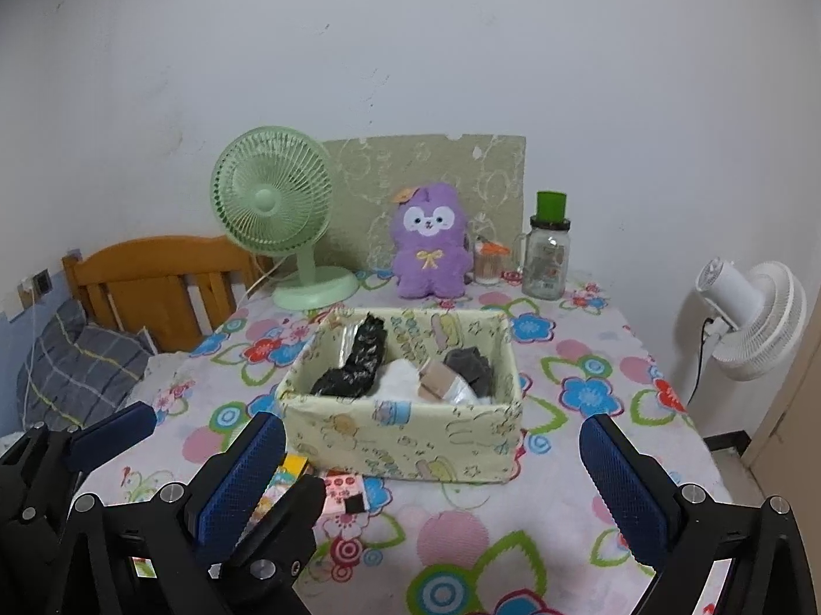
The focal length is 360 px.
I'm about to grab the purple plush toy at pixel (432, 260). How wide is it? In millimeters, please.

123 millimeters

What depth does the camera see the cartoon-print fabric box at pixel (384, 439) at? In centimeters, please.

26.8 centimeters

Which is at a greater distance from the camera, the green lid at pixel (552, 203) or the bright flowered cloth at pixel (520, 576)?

The green lid

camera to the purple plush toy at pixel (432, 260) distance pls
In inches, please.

24.0 inches

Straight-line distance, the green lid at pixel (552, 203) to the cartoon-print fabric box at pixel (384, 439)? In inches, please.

18.1 inches

